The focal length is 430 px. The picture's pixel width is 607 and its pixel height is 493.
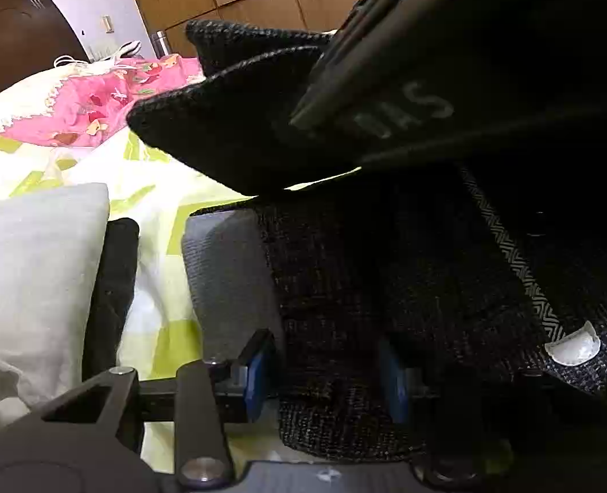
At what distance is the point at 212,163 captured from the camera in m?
0.152

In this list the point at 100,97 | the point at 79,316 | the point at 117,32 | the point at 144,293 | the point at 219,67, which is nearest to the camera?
the point at 219,67

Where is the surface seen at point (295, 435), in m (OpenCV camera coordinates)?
(-0.004, 0.067, 0.141)

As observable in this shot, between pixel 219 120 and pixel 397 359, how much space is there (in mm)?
87

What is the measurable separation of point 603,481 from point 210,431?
6.8 cm

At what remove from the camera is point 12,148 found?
0.539 meters

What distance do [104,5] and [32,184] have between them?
1.780 meters

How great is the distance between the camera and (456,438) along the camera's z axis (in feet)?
0.219

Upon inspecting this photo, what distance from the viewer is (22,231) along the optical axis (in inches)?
8.65

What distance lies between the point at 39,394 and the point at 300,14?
7.595 feet

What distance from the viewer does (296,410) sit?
146mm

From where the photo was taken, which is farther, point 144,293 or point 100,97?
point 100,97

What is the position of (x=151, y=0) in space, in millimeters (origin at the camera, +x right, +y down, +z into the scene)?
(-878, -1376, 2023)

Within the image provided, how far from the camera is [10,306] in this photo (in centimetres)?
15.6

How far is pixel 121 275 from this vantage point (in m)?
0.244

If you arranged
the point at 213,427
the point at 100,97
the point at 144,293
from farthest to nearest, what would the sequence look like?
1. the point at 100,97
2. the point at 144,293
3. the point at 213,427

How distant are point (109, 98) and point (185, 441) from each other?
931 millimetres

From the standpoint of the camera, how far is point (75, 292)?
0.178 metres

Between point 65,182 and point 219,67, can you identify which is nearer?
point 219,67

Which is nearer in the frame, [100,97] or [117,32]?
[100,97]

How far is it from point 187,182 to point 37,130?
0.477m

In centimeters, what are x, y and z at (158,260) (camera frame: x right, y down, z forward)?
(-9.1, 0.9, 25.7)

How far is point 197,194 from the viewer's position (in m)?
0.319
